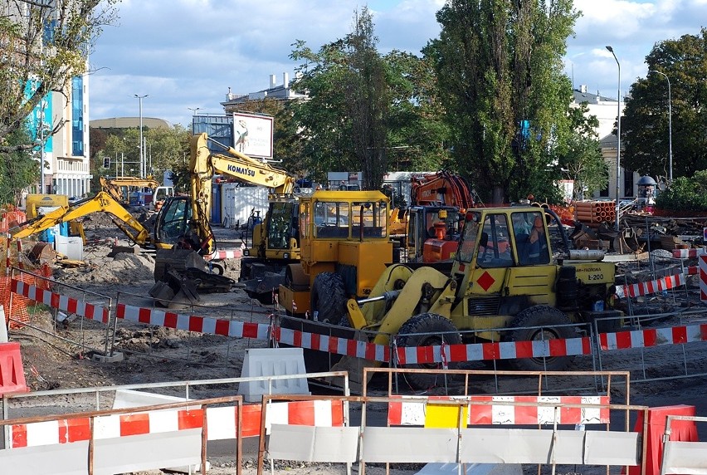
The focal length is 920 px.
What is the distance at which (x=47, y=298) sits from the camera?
52.3 feet

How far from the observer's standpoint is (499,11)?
1396 inches

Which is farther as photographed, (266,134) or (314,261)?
(266,134)

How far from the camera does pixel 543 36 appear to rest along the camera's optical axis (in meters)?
35.8

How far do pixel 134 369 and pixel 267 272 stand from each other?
27.0ft

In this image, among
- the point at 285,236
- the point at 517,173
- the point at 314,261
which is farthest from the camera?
the point at 517,173

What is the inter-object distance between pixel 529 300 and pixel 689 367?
8.89 ft

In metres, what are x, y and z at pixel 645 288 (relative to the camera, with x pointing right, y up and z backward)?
(5.98, -1.05, -18.92)

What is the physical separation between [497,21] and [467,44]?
142cm

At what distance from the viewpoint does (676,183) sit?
43.4 m

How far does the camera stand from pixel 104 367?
1389 centimetres

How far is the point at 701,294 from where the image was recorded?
17297 mm

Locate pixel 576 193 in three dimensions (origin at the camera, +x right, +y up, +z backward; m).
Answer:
(14.60, 2.91, -60.44)

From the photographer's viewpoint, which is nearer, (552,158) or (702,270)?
(702,270)

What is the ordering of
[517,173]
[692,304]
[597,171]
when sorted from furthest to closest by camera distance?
[597,171], [517,173], [692,304]

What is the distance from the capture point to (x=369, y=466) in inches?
356

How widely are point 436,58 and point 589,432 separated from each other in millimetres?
45356

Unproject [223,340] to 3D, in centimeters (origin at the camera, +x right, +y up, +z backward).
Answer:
(-239, -190, -1698)

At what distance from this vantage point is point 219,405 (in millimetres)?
10828

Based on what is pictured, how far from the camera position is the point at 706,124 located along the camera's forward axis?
5875cm

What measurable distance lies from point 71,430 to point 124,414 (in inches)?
15.1

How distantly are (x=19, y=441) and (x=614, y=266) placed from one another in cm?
943

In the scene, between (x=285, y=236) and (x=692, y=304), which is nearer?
(x=692, y=304)
